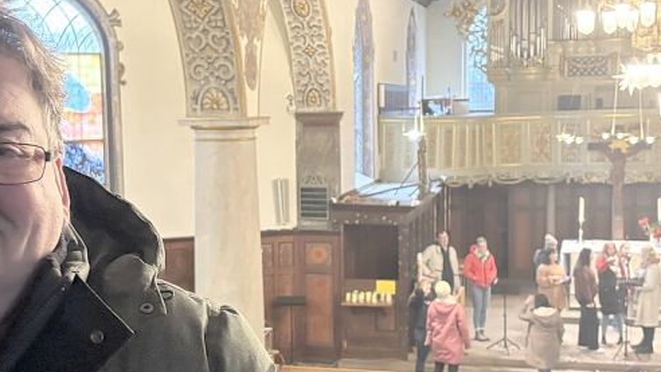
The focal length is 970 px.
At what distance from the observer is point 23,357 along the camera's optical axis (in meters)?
1.22

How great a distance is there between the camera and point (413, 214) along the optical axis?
1471 centimetres

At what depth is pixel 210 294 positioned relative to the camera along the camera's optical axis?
376 inches

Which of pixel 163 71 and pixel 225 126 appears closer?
pixel 225 126

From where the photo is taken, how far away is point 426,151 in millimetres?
17038

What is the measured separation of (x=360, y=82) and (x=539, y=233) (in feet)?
20.5

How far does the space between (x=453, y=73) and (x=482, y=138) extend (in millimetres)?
4716

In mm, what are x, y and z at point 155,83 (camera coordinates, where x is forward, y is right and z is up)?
(13569, -2487, 1452)

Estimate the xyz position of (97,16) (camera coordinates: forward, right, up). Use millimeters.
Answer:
(13207, -3237, 2359)

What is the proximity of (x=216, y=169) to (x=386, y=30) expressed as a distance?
366 inches

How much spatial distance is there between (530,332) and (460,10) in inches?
251

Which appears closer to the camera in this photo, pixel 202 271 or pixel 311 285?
pixel 202 271

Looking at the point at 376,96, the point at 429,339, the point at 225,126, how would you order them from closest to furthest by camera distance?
the point at 225,126
the point at 429,339
the point at 376,96

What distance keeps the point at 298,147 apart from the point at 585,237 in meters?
8.62

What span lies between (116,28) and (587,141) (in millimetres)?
9355

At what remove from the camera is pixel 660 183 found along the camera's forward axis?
19.8 metres

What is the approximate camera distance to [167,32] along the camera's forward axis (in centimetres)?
1348

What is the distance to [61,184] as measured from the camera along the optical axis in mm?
1326

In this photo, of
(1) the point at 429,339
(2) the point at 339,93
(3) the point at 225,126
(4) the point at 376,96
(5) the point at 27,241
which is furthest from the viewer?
(4) the point at 376,96

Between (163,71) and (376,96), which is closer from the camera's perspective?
(163,71)

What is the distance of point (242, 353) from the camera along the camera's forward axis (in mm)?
1322

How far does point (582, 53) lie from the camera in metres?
18.5

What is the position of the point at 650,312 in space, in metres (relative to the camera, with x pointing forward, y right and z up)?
(14.31, 4.50, -1.79)
